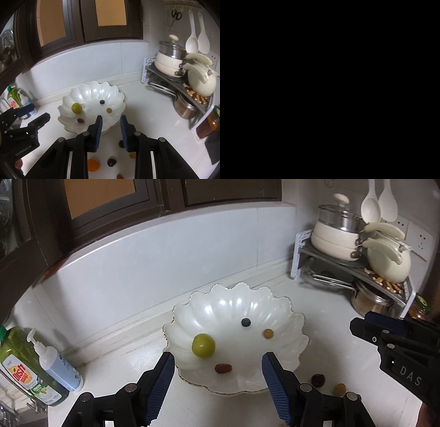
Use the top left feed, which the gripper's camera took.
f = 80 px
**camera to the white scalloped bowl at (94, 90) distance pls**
42.7 cm

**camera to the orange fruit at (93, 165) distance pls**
17.7 cm

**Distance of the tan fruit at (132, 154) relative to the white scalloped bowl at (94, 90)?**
33.5 cm

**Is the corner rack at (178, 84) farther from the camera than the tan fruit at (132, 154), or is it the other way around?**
the corner rack

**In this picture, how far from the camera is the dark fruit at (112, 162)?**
19.2 cm

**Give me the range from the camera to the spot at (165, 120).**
29.7 cm

